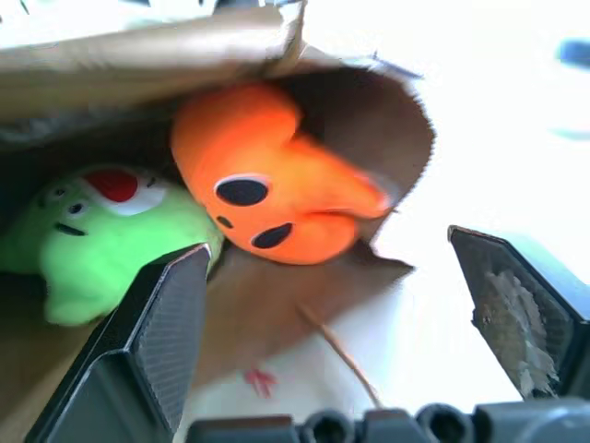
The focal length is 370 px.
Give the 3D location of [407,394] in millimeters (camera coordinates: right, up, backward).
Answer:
(52, -77, -161)

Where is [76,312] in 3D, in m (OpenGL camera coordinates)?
(-0.093, -0.039, -0.155)

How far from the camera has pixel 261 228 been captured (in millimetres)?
166

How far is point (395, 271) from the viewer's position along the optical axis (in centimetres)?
20.1

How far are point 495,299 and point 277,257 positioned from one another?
114 millimetres

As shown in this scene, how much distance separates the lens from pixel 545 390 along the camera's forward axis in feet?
0.219

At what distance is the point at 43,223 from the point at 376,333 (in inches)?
6.60

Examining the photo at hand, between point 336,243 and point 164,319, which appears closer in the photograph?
point 164,319

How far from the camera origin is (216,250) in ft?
0.616

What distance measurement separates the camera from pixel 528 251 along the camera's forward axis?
2.96 inches

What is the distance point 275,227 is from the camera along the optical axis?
0.166m

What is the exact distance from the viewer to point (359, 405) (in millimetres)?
157

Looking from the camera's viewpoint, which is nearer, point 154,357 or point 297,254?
point 154,357

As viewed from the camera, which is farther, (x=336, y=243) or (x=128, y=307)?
(x=336, y=243)

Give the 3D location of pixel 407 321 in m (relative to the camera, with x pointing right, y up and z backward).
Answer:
(0.059, -0.051, -0.184)

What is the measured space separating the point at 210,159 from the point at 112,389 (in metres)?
0.104

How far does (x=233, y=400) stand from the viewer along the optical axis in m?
0.158

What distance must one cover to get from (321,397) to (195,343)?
9.2 cm

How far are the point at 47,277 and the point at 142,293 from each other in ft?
0.387

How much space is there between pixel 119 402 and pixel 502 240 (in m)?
0.084

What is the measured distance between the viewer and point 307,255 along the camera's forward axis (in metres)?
0.181
